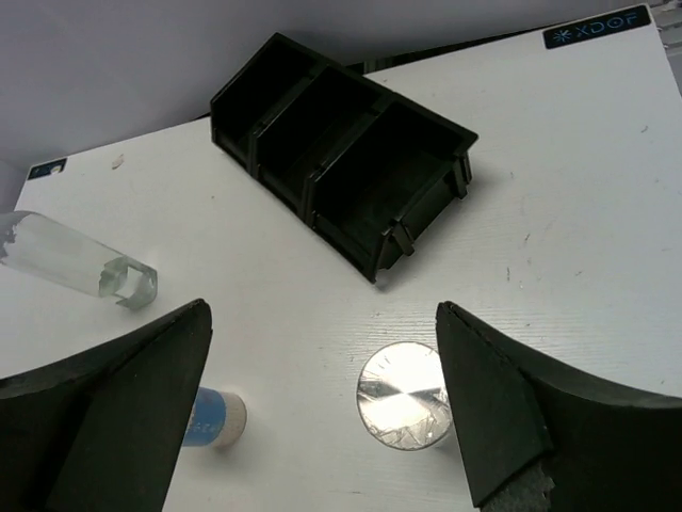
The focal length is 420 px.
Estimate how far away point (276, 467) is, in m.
0.439
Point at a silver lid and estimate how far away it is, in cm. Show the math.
Pixel: (403, 405)
Opposite edges: (391, 345), (412, 449)
Size in pixels = sqrt((412 - 391)^2 + (449 - 345)^2) = 106 px
True size: about 6.7 cm
Distance from the camera = focal length * true size / size in pixels = 420 * 6.7 / 106 = 26.5 cm
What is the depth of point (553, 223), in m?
0.430
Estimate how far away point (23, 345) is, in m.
0.668
